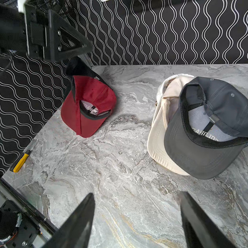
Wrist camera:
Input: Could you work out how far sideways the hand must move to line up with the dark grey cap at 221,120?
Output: Something like 21.7 centimeters right.
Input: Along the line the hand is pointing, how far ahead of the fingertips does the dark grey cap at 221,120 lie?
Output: Roughly 26.9 centimeters ahead of the tips.
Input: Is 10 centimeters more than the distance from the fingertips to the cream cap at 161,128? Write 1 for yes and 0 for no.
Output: 0
